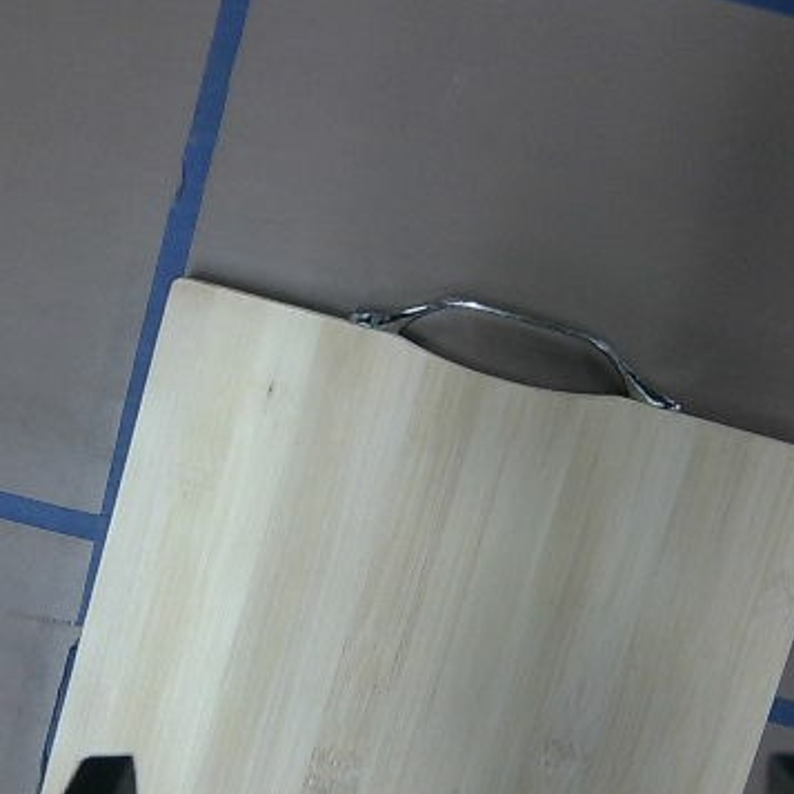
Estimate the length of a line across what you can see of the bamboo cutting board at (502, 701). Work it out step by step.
True span ≈ 23.7 cm
Edges: (95, 592), (748, 767)
Apparent span = sqrt((748 - 95)^2 + (767 - 592)^2) = 676 px
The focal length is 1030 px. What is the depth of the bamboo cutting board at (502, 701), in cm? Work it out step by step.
Depth = focal length * true span / apparent span = 1030 * 23.7 / 676 = 36.1 cm
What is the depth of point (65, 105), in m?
0.365
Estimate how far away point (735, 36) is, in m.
0.350
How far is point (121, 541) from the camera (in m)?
0.364
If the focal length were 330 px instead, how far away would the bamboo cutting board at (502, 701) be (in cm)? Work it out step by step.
Depth = focal length * true span / apparent span = 330 * 23.7 / 676 = 11.6 cm
